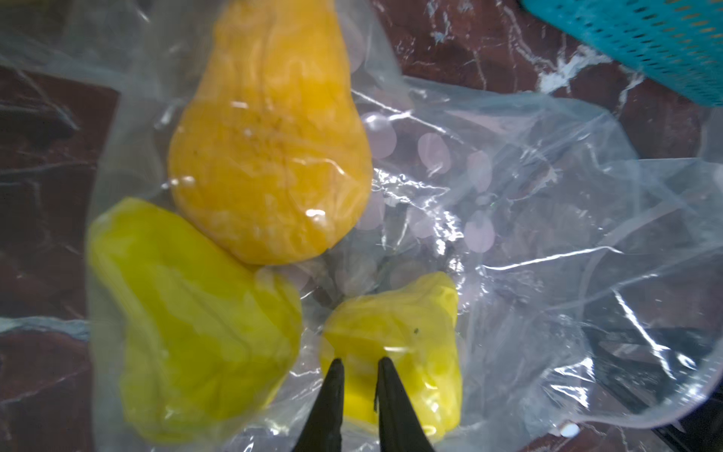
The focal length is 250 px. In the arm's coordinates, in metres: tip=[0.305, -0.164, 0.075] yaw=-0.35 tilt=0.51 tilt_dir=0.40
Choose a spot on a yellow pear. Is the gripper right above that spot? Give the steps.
Yellow pear: pixel (410, 332)
Going straight down, the gripper lands at: (357, 361)
Error right in the image ≈ 0.023 m
Error up in the image ≈ 0.006 m
Image right, in the arm's axes = (cos(yaw), sin(yaw)) = (cos(-0.35), sin(-0.35)) = (0.939, -0.343)
Image up, in the arm's axes = (-sin(yaw), cos(yaw)) = (0.343, 0.939)
Move = error right × image right + error up × image up = 0.023 × (0.939, -0.343) + 0.006 × (0.343, 0.939) = (0.024, -0.002) m
Target = tip + move = (0.305, -0.164) + (0.024, -0.002) = (0.329, -0.166) m
Distance to move = √(0.024² + (-0.002)²) = 0.024 m
Lined up (within 0.02 m)? 0.024 ≥ 0.02, so no
